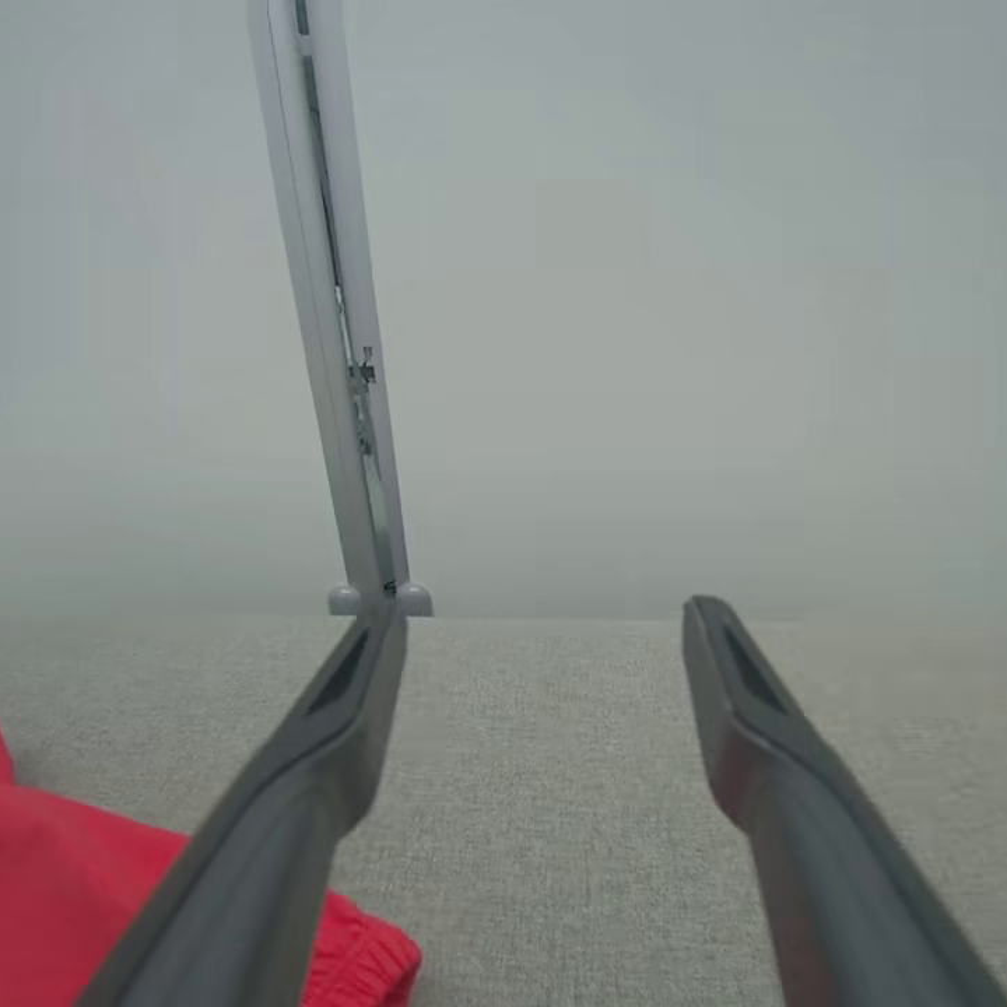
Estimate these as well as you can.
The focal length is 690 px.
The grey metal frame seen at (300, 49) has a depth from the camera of 56.1 centimetres.
